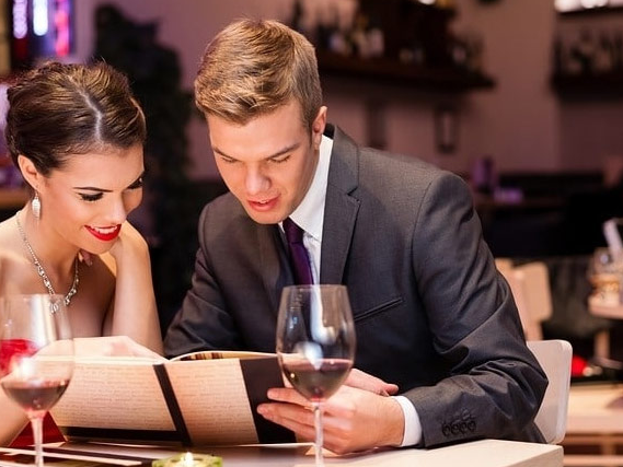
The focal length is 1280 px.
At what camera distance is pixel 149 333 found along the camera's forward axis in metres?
2.53

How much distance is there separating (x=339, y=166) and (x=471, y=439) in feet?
1.87

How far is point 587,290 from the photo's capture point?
6689 millimetres

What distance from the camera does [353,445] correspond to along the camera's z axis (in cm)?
177

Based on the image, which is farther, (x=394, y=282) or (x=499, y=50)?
(x=499, y=50)

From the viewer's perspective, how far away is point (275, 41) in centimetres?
205

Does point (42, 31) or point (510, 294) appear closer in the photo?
point (510, 294)

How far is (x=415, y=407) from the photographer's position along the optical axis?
73.0 inches

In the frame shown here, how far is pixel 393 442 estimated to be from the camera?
1.84 metres

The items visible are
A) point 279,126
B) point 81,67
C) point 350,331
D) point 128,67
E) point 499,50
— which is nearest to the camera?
point 350,331

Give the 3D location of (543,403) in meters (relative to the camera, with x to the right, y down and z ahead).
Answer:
(0.43, 0.31, 2.36)

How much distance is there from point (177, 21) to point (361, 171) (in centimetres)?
680

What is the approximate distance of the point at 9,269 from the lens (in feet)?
7.88

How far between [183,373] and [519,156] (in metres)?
11.8

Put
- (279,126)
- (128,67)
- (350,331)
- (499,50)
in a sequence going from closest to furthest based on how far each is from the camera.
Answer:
(350,331) → (279,126) → (128,67) → (499,50)

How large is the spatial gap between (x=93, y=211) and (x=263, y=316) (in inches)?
14.1

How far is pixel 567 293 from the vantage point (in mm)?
6700

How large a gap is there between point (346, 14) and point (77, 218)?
28.1 feet

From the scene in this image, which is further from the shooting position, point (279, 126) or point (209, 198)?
point (209, 198)

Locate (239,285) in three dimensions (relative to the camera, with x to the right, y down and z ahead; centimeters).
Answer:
(-13, 10, 233)

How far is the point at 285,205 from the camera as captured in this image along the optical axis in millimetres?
2086

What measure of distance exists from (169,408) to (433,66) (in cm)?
1017

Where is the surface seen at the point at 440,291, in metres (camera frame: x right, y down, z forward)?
(0.22, 0.10, 2.13)
